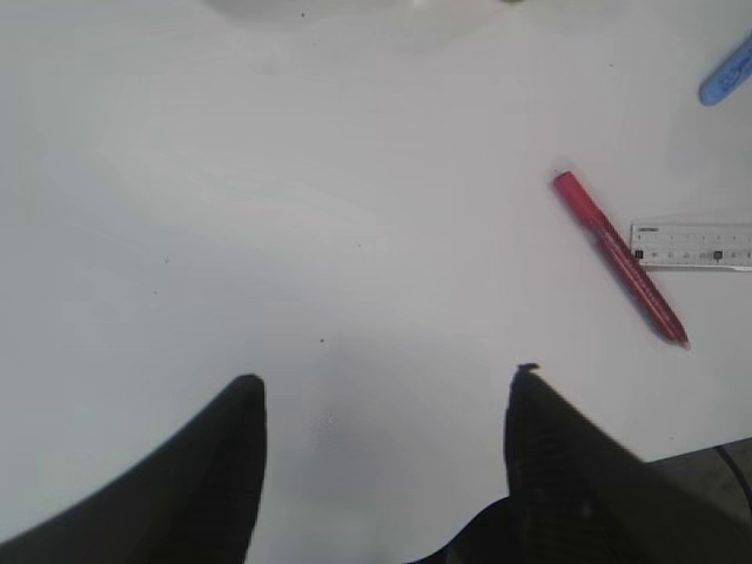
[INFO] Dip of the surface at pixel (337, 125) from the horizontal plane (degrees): 0
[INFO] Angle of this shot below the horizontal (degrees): 79
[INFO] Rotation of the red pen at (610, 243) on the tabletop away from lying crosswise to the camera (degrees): 51
